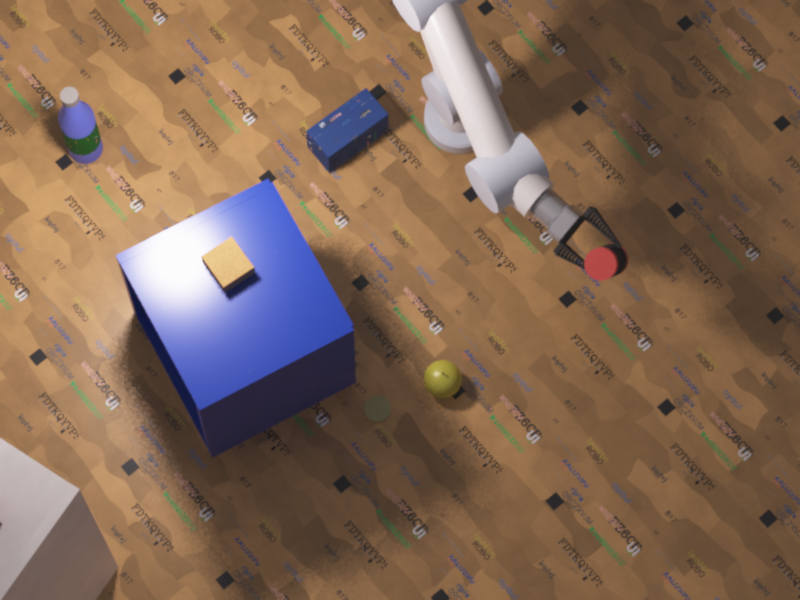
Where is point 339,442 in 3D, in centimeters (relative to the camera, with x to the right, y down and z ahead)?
(-10.0, 23.6, 401.6)

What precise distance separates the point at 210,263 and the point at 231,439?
345mm

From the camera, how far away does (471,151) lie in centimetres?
417.3

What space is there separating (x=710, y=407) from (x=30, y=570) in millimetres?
1216

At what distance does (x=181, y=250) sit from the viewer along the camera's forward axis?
380.9cm

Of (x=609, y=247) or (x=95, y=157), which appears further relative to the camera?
(x=95, y=157)

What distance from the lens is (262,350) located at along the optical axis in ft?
12.333

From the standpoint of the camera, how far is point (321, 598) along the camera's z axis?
3935 mm

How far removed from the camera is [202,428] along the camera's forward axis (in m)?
3.871

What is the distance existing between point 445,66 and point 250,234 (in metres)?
0.413

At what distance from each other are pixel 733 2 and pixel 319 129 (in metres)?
0.777

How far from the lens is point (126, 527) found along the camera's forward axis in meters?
3.969

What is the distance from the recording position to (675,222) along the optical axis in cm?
414.1

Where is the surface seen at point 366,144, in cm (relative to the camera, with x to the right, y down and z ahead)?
(-5.8, -26.7, 417.0)

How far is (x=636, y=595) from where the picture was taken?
394.0cm

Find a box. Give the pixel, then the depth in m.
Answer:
(228, 264), 3.773 m
